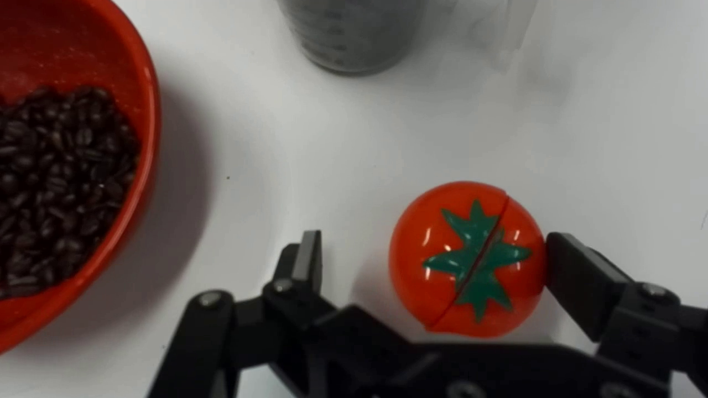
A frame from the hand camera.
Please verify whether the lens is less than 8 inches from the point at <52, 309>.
yes
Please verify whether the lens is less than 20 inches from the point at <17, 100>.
yes
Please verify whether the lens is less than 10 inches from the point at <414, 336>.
yes
